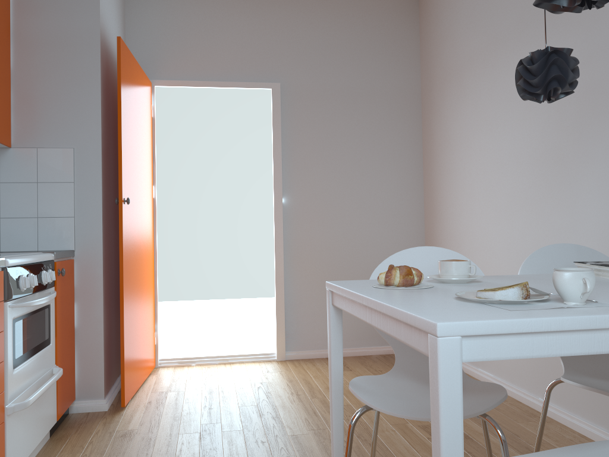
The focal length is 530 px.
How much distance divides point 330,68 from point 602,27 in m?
2.08

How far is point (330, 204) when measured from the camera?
13.1 feet

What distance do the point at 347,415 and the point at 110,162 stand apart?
1.96 m

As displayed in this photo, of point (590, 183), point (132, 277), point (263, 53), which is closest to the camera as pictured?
point (590, 183)

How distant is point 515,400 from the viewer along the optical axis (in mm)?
2855

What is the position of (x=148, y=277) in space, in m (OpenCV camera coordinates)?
(-0.94, 0.37, 3.52)

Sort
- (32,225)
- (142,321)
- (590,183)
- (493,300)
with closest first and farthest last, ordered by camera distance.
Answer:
(493,300) < (590,183) < (32,225) < (142,321)

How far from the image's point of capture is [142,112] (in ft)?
11.2

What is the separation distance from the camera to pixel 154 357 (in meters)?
3.68

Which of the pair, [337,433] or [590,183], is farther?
[590,183]

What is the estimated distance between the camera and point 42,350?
2.27 metres

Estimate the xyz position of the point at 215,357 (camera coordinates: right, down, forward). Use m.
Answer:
(-0.53, 0.98, 3.82)

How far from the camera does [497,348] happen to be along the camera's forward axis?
0.89 m

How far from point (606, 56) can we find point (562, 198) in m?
0.65

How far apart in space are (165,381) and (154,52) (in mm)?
2304

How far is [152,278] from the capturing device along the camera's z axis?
12.0 ft

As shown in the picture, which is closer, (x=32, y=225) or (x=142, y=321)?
(x=32, y=225)

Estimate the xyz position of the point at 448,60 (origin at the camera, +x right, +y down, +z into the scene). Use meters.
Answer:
(1.11, -1.13, 3.66)

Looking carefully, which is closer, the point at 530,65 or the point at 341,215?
the point at 530,65

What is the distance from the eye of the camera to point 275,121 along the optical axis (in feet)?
12.8

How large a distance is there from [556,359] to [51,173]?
275 centimetres

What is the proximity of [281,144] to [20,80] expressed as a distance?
1772 mm

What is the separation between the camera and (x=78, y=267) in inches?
112
